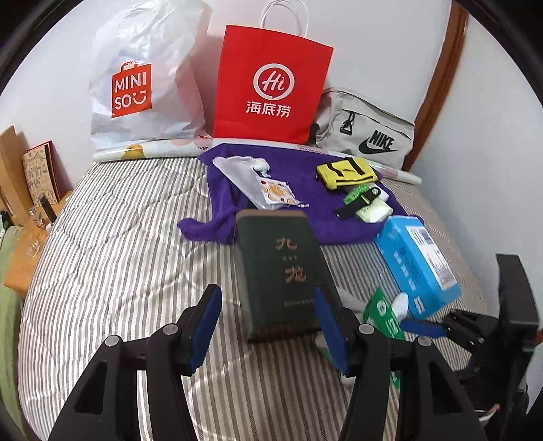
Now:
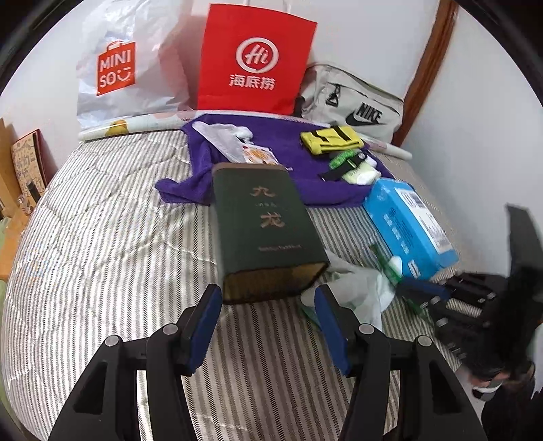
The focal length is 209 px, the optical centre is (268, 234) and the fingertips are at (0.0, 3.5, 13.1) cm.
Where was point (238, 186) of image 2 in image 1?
[263, 237]
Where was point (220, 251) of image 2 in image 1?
[248, 304]
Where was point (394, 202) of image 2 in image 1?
[404, 241]
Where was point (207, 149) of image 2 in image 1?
[227, 187]
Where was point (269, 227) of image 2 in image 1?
[293, 282]
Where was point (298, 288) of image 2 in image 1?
[314, 328]
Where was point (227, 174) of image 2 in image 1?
[251, 223]
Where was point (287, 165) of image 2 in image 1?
[304, 201]
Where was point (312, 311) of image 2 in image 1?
[326, 350]
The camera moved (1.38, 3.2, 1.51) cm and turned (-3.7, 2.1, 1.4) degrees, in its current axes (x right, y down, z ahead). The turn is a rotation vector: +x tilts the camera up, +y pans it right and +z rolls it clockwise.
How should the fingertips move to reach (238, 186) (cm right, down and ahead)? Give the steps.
In image 1: (263, 237)
Lens distortion: small
With the camera's turn undone = (263, 237) rotated by (3.7, -2.1, -1.4) degrees = (255, 224)
Shift in y = 224 - 186 = 38 px
Pixels from centre = 224 - 234 = -10 px
Depth = (focal length × move down - pixels from centre × move ahead) / shift = (209 × 3.2 - (-10) × 1.51) / 38 = (668.8 - (-15.1)) / 38 = 683.9 / 38 = 18.0 cm
Right of the camera ≈ -2.7 cm
Down from the camera ≈ -4.3 cm
From the fingertips = (right, down, depth) - fingertips = (-2.7, -4.3, 18.0) - (0.0, 3.5, 13.1) = (-2.7, -7.8, 4.9) cm
Between the fingers? no
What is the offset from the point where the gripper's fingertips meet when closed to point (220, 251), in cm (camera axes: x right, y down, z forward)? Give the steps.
In image 1: (248, 304)
Lens distortion: too large to triangulate
Estimated depth ≈ 13.9 cm
Right of the camera = (x - centre x) × depth / focal length = (220 - 268) × 13.9 / 209 = -3.2 cm
Down from the camera = (y - centre y) × depth / focal length = (251 - 234) × 13.9 / 209 = 1.1 cm
From the fingertips = (right, down, depth) - fingertips = (-3.2, 1.1, 13.9) - (0.0, 3.5, 13.1) = (-3.2, -2.4, 0.8) cm
Between the fingers? no
